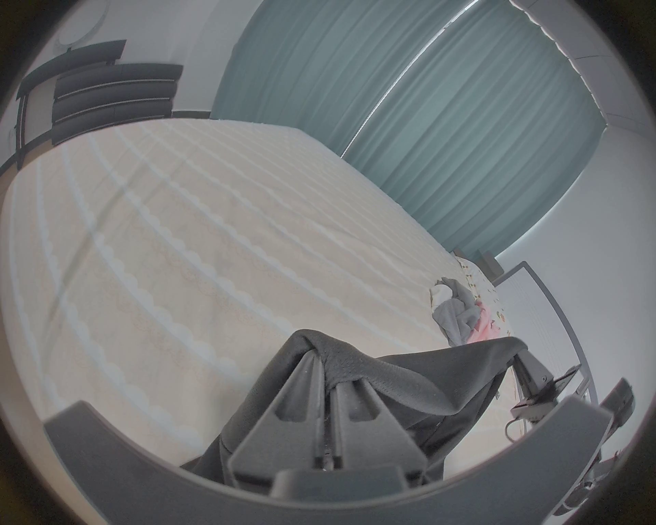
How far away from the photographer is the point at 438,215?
4.454 ft

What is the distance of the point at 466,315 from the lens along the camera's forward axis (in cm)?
40.1

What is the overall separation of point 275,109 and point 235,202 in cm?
164.1

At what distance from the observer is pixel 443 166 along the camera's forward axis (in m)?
1.13

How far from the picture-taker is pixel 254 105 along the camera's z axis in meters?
1.28

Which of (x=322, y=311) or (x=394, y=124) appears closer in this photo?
(x=322, y=311)

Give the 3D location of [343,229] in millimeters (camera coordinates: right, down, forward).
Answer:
(40, -84, 440)

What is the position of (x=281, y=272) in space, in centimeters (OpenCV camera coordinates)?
(-6.9, 1.4, 25.8)

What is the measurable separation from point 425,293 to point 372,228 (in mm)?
258

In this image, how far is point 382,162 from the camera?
4.206 ft

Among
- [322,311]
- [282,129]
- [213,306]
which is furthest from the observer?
[282,129]

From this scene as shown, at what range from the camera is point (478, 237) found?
4.389ft

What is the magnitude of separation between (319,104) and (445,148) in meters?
1.06

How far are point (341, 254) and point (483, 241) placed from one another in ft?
5.78

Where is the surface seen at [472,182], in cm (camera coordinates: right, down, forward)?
(116.6, -64.5, 109.9)

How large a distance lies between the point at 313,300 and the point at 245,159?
0.42m

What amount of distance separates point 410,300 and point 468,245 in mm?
1546

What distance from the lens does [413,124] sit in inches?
40.72

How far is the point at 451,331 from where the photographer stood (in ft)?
1.29

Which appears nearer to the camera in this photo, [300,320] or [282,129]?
[300,320]

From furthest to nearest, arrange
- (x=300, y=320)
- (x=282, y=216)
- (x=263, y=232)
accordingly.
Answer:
(x=282, y=216), (x=263, y=232), (x=300, y=320)

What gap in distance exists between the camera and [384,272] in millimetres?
424

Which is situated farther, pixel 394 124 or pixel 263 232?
pixel 394 124
